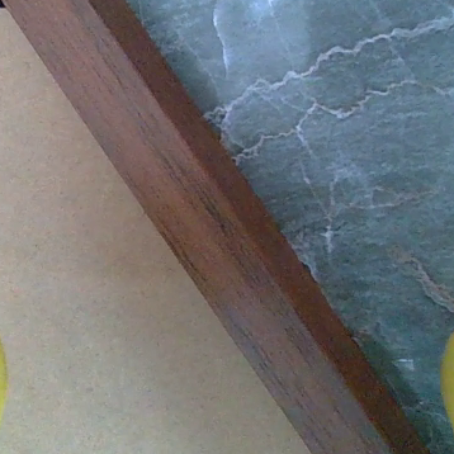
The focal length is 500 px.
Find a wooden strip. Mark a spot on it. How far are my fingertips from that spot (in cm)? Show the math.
Where the fingertips would meet: at (224, 356), depth ≈ 9.3 cm
Wooden strip: at (74, 15), depth ≈ 9.2 cm
Forward = object depth − fingertip depth = 9.2 − 9.3 = -0.1 cm
Right of the fingertips ≈ -2.8 cm
Down from the fingertips ≈ -6.4 cm
Distance = √(forward² + right² + down²) = √((-0.1)² + (-2.8)² + (-6.4)²) = 7.0 cm
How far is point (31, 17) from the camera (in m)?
0.095
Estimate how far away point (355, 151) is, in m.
0.095
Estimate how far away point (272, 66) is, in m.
0.096
